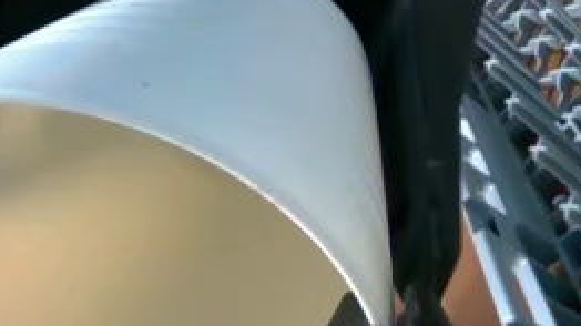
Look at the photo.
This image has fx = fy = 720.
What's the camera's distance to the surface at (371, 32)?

15.9 centimeters

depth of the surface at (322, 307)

13.7 centimeters

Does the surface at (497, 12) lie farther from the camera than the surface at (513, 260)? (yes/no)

Yes

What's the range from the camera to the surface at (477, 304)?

53.3 centimeters

